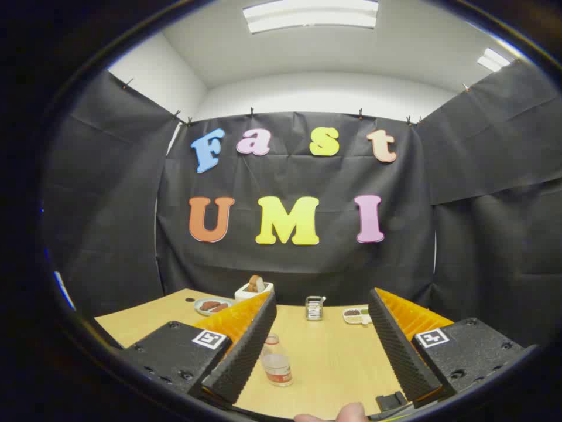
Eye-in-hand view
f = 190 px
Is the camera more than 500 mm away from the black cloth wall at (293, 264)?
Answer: Yes.
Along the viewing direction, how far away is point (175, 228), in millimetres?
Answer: 1181 mm.
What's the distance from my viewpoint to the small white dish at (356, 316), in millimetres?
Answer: 629 mm.
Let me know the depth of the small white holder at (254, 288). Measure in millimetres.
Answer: 704 mm.
